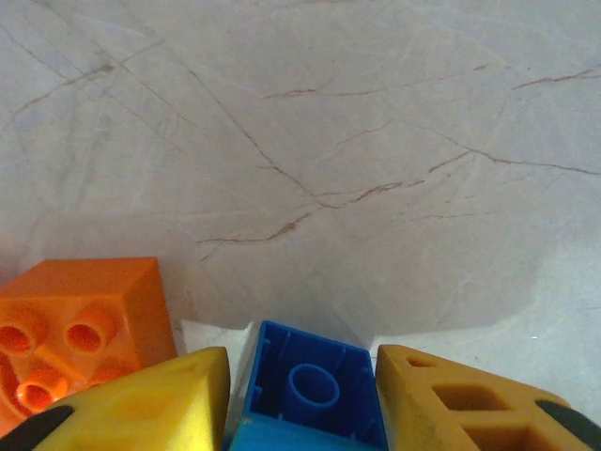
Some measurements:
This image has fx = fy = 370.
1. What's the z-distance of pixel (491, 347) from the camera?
4.0 in
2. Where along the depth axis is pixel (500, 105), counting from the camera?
3.1 in
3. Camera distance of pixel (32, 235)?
3.8 in
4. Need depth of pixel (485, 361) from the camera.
4.1 in
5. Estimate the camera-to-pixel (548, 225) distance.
3.5 in
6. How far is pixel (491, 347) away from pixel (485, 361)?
0.2 in
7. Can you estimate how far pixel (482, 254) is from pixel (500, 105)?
1.4 in
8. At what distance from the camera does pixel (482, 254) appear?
3.6 in
